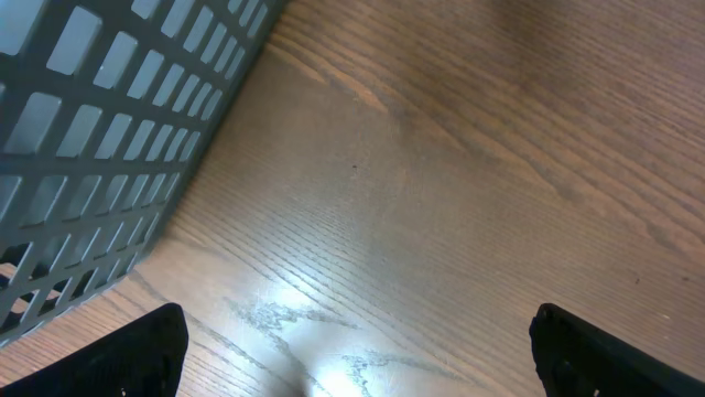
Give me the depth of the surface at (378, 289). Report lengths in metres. About 0.321 metres.
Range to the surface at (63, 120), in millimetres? Close to 149 millimetres.
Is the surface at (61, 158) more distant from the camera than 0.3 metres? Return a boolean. False
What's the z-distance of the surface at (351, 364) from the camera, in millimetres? It's about 325 millimetres away.
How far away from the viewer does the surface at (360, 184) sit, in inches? It's 12.6 inches away.
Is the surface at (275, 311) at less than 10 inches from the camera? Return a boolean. False
